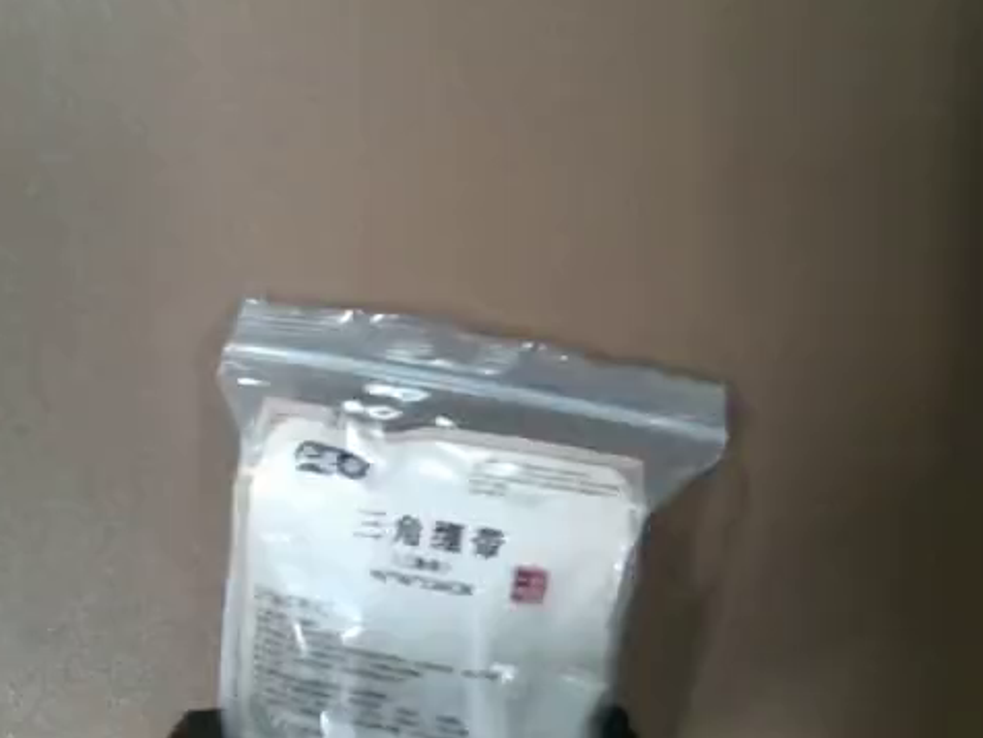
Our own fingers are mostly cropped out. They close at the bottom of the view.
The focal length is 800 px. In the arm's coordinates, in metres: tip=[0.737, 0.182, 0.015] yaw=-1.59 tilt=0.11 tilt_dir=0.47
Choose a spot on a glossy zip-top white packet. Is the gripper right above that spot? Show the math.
Glossy zip-top white packet: pixel (434, 654)
Where the gripper would land: (411, 730)
Gap right in the picture ≈ 0.007 m
Gap up in the picture ≈ 0.020 m
Picture right, in the arm's axes = (cos(yaw), sin(yaw)) = (cos(-1.59), sin(-1.59)) = (-0.019, -1.000)
Picture up, in the arm's axes = (-sin(yaw), cos(yaw)) = (1.000, -0.019)
Move = gap right × picture right + gap up × picture up = 0.007 × (-0.019, -1.000) + 0.020 × (1.000, -0.019) = (0.020, -0.007) m
Target = tip + move = (0.737, 0.182) + (0.020, -0.007) = (0.757, 0.175) m
Distance to move = √(0.020² + (-0.007)²) = 0.021 m
Lined up (within 0.02 m)? 0.021 ≥ 0.02, so no
